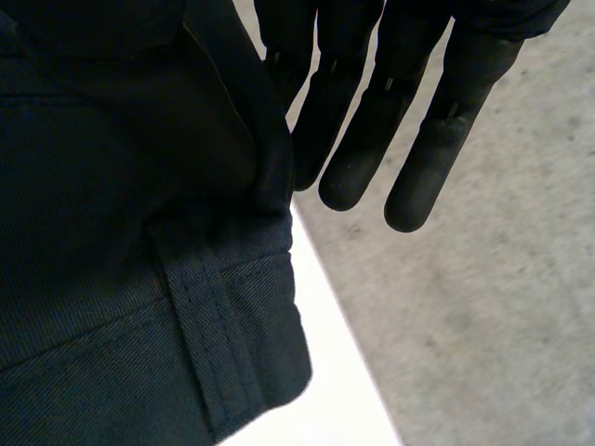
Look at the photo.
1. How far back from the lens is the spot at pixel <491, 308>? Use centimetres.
about 51.7 cm
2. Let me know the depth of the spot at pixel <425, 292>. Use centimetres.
about 54.8 cm
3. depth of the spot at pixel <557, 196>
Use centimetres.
about 48.7 cm
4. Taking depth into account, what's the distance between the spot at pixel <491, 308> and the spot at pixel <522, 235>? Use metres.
about 0.112 m
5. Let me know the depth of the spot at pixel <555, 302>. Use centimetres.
about 49.0 cm
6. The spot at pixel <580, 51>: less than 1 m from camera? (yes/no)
yes
